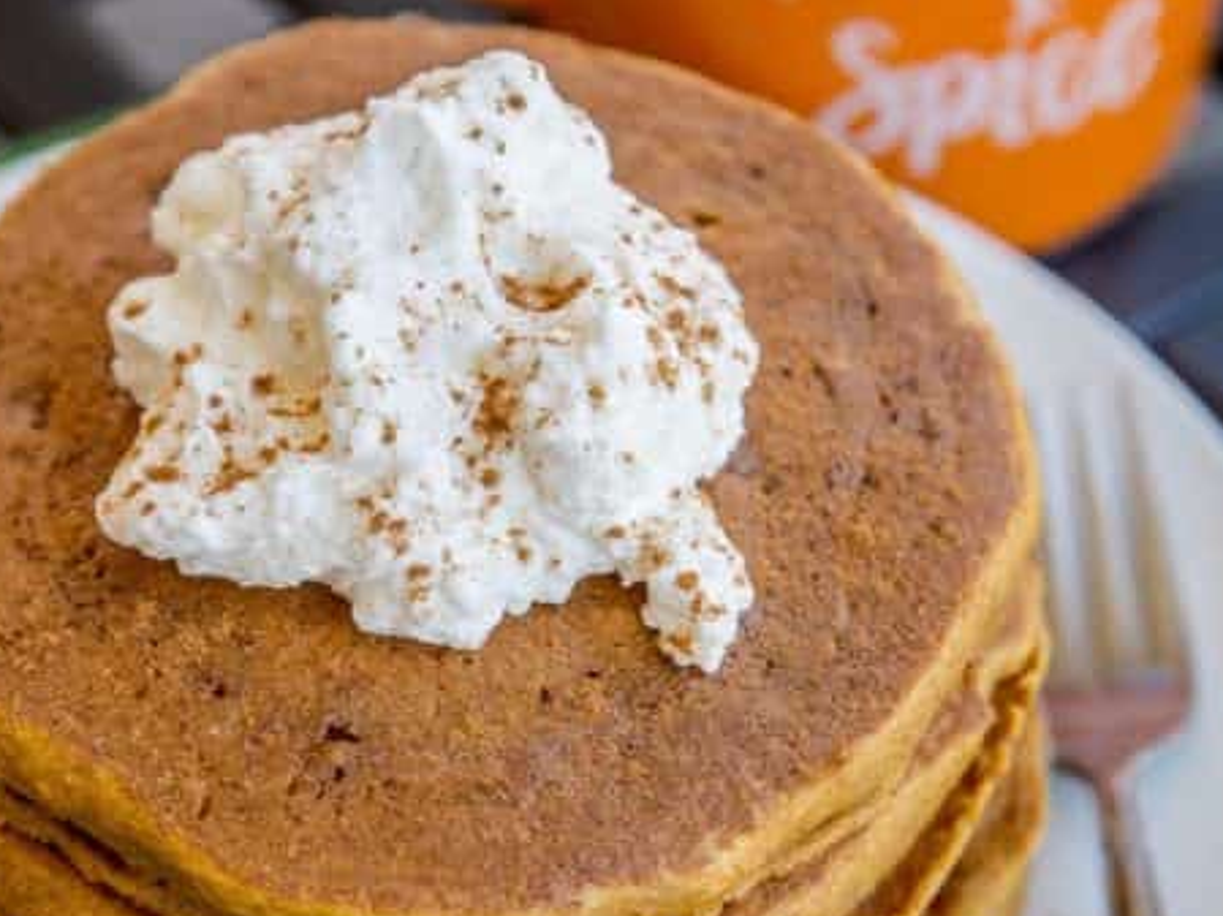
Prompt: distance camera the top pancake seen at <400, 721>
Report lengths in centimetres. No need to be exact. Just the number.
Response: 43

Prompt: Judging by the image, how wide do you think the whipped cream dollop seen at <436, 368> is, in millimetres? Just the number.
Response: 69

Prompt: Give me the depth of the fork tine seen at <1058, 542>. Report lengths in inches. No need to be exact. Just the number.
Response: 21

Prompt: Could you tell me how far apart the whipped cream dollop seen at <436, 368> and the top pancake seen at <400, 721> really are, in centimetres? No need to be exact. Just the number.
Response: 4

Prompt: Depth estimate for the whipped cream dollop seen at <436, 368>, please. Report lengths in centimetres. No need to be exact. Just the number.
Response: 44

